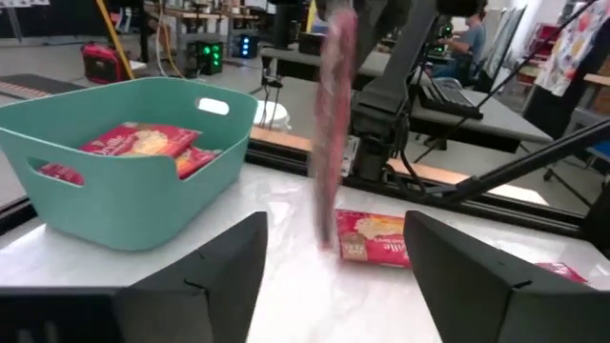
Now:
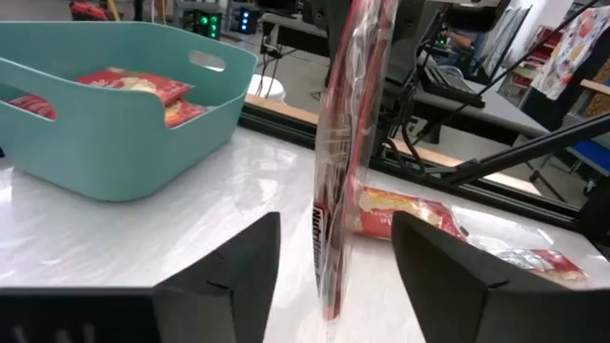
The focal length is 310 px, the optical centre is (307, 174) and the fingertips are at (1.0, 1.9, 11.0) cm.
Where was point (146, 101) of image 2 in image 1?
[159, 163]
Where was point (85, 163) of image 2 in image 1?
[110, 220]
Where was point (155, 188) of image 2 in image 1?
[174, 232]
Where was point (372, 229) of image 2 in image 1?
[376, 256]
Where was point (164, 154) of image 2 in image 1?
[178, 204]
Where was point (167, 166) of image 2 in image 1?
[181, 212]
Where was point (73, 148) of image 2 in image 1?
[99, 208]
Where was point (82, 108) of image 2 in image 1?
[105, 174]
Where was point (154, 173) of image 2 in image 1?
[171, 221]
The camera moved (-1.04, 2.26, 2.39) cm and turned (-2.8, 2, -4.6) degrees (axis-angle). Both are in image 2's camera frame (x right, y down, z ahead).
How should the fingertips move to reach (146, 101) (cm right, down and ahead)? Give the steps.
In image 1: (159, 163)
Lens distortion: small
Corrected for the turn = (159, 163) rotated by (2.8, -2, 4.6) degrees = (147, 135)
Parallax in y = 135 - 101 = 34 px
Pixels from centre = 135 - 174 = -39 px
Depth = (focal length × move down - pixels from centre × move ahead) / parallax = (310 × 2.26 - (-39) × 2.39) / 34 = (700.6 - (-93.21)) / 34 = 793.81 / 34 = 23.3 cm
Right of the camera ≈ -12.2 cm
Down from the camera ≈ -5.6 cm
From the fingertips = (right, down, depth) - fingertips = (-12.2, -5.6, 23.3) - (1.0, 1.9, 11.0) = (-13.2, -7.5, 12.3) cm
Between the fingers? no
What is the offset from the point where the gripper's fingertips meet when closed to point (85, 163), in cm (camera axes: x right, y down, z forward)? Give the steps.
In image 1: (110, 220)
Lens distortion: small
Corrected for the turn = (110, 220) rotated by (2.8, -2, 4.6) degrees = (93, 189)
Parallax in y = 189 - 163 = 26 px
Pixels from centre = 189 - 174 = 15 px
Depth = (focal length × move down - pixels from centre × move ahead) / parallax = (310 × 2.26 - 15 × 2.39) / 26 = (700.6 - 35.85) / 26 = 664.75 / 26 = 25.6 cm
Right of the camera ≈ -18.6 cm
Down from the camera ≈ -0.9 cm
From the fingertips = (right, down, depth) - fingertips = (-18.6, -0.9, 25.6) - (1.0, 1.9, 11.0) = (-19.6, -2.8, 14.6) cm
Between the fingers? no
